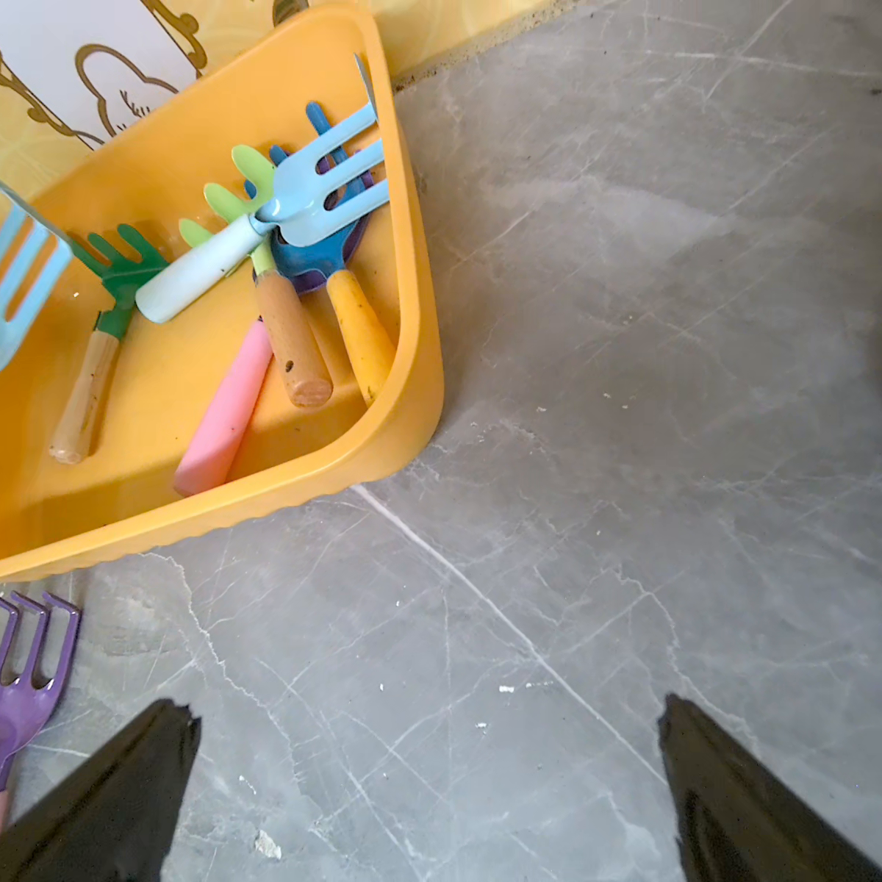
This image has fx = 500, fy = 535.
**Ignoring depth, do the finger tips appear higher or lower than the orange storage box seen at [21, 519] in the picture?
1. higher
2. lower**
2

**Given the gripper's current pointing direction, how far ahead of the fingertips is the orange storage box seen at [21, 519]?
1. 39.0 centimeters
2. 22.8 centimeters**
2

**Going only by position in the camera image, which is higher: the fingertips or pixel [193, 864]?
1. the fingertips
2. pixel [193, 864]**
1

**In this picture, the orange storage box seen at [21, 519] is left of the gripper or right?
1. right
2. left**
2

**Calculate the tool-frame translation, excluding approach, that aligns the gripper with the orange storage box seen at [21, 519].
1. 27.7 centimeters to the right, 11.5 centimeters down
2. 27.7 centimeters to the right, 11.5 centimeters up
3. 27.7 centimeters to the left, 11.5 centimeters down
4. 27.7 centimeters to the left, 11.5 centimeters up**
3

